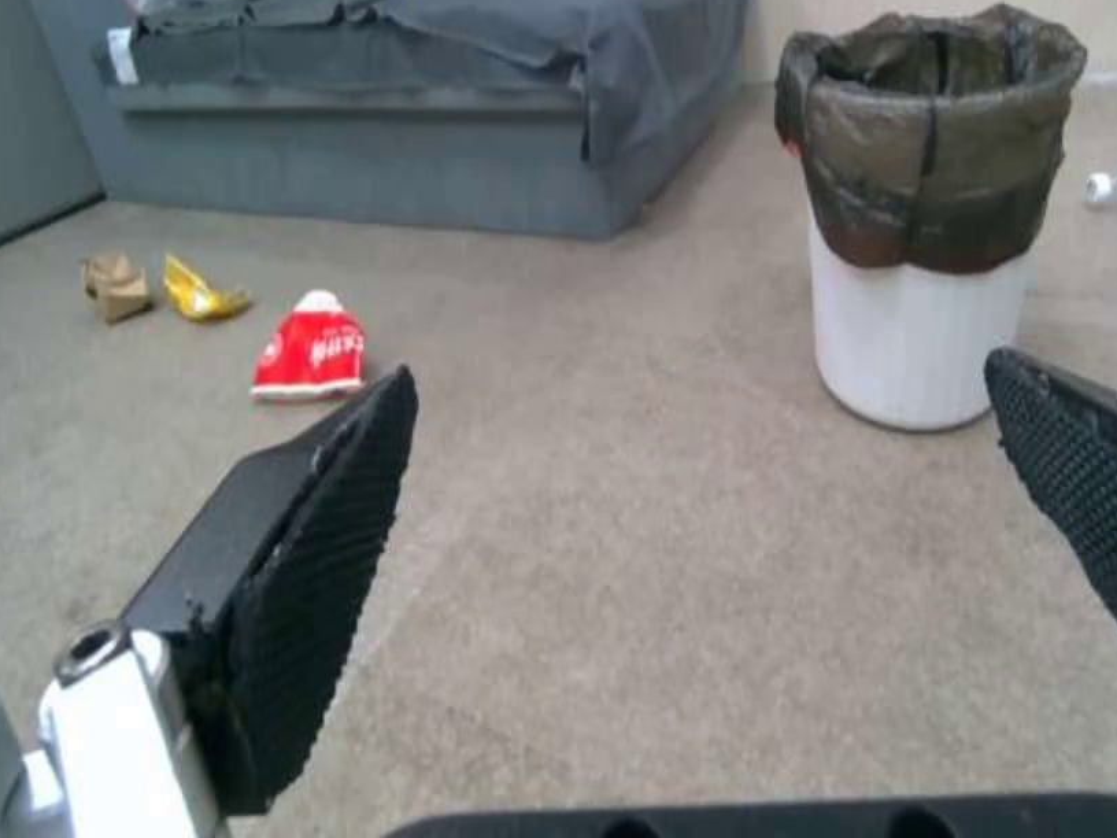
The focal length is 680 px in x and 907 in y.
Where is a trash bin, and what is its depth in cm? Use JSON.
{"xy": [914, 332], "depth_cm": 62.0}
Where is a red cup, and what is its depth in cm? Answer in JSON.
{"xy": [313, 347], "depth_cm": 81.4}
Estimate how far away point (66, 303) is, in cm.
114.1
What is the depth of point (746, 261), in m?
0.996
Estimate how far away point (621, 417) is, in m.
0.744
